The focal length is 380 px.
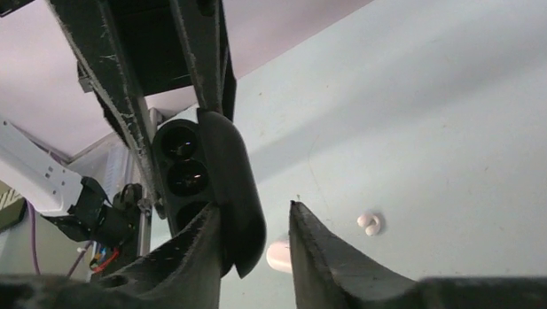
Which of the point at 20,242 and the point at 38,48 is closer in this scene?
the point at 38,48

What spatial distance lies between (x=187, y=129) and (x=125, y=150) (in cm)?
73.3

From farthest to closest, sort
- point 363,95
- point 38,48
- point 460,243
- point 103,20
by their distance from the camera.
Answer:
point 38,48 > point 363,95 > point 460,243 > point 103,20

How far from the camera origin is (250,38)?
76.7cm

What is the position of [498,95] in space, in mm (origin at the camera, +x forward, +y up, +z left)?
(461, 70, -266)

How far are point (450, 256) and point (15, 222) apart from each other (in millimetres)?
969

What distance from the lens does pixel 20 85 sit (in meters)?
0.769

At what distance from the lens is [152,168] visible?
154mm

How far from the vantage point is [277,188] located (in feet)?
1.821

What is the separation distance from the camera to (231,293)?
498 mm

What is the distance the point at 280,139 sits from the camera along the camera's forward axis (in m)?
0.605

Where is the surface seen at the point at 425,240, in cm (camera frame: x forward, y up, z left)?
(41.3, -9.3, -16.2)

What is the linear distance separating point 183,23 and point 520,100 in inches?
16.95

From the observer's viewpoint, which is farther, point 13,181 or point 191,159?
point 13,181

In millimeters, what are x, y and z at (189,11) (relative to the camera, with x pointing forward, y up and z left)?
(152, 57, 34)

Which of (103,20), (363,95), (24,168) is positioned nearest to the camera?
(103,20)

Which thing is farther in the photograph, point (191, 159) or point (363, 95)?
point (363, 95)

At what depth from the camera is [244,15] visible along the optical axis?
28.68 inches

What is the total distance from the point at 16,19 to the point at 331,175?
623 mm

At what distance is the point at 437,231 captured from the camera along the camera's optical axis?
1.349 ft

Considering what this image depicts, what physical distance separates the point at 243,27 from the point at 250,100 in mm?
158

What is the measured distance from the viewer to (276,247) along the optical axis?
477 mm

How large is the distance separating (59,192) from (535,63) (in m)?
0.640
